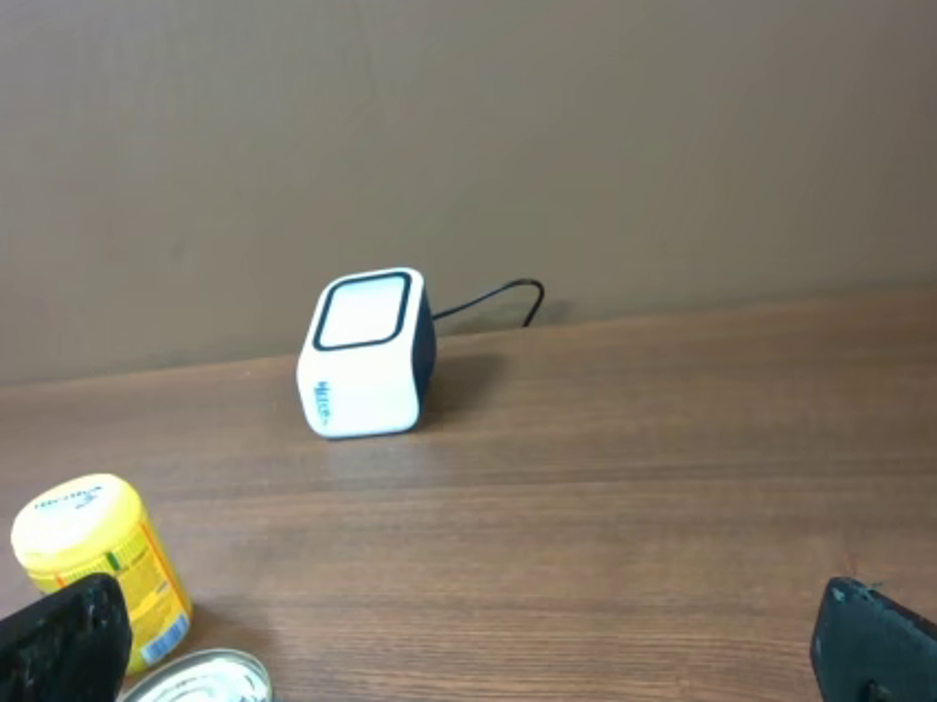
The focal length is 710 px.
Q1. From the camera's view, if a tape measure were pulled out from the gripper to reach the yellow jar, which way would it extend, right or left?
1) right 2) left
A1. 2

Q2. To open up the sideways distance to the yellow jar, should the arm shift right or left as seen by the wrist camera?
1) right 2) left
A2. 1

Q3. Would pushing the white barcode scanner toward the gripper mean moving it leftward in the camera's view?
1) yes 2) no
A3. 2

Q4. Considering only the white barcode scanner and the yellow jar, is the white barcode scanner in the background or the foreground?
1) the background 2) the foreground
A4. 1

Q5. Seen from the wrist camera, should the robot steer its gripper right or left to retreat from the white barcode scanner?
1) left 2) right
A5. 2

